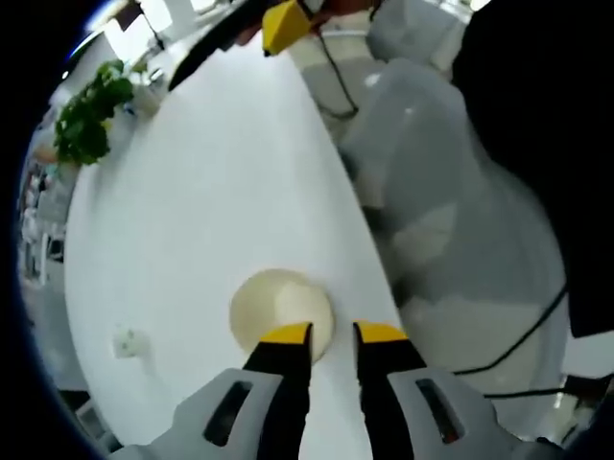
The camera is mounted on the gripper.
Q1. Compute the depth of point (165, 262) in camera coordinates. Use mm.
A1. Looking through the camera, point (165, 262) is about 241 mm away.

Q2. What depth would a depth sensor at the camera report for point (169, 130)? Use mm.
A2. From the lens, point (169, 130) is about 313 mm away.

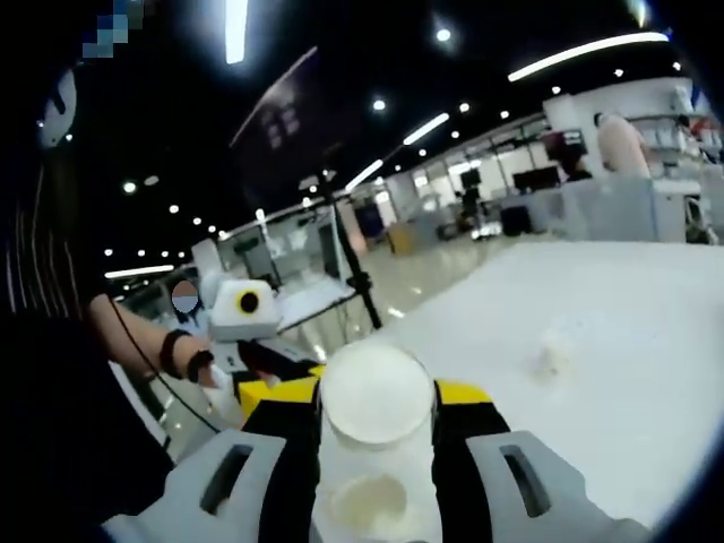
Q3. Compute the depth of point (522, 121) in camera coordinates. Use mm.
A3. Looking through the camera, point (522, 121) is about 3607 mm away.

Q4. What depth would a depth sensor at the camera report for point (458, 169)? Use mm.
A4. From the lens, point (458, 169) is about 4632 mm away.

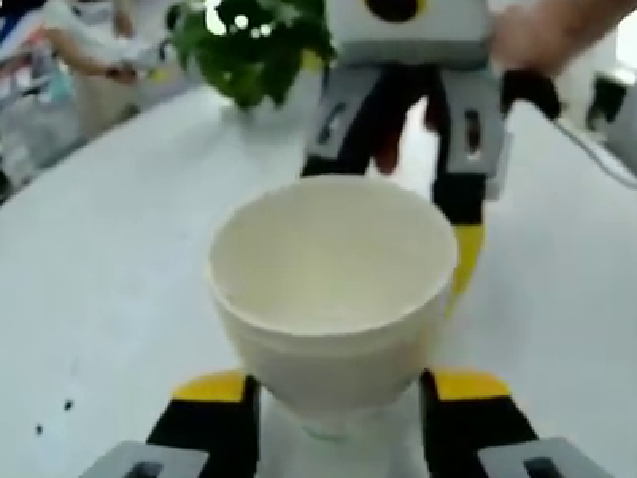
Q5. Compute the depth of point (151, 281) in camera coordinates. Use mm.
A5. Looking through the camera, point (151, 281) is about 268 mm away.

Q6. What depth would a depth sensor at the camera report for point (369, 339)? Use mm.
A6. From the lens, point (369, 339) is about 80 mm away.

